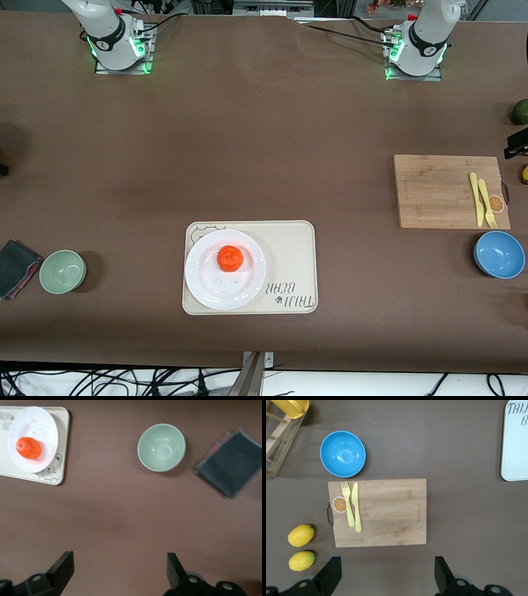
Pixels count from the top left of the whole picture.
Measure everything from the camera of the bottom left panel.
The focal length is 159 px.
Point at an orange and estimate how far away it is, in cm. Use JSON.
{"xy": [28, 447], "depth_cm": 52.0}
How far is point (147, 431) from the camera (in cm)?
41.8
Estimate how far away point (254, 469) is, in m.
0.380
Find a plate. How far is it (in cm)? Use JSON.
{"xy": [39, 424], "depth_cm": 57.2}
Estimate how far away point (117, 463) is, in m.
0.492
